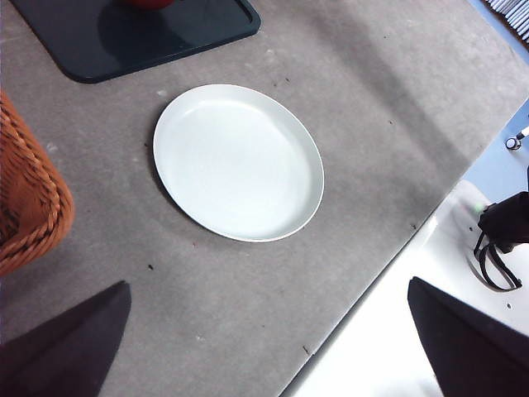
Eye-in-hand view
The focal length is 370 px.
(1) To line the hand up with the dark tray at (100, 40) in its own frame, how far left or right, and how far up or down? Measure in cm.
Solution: In the gripper's frame, pointing the fingers straight at the dark tray at (100, 40) calls for a shift of 18 cm left and 9 cm up.
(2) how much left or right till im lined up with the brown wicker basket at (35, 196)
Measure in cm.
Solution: 16 cm left, more or less.
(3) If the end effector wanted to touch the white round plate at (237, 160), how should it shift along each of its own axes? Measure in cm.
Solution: Shift 4 cm left, 3 cm down and 29 cm forward.
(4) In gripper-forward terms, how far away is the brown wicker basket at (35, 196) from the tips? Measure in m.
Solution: 0.14 m more.
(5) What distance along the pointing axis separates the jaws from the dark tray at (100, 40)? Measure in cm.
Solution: 32 cm.
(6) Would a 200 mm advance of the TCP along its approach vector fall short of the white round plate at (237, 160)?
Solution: Yep.
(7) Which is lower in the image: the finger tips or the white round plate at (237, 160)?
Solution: The finger tips are lower in the image.
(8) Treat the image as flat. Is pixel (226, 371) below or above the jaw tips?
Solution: In the image, pixel (226, 371) is below the jaw tips.
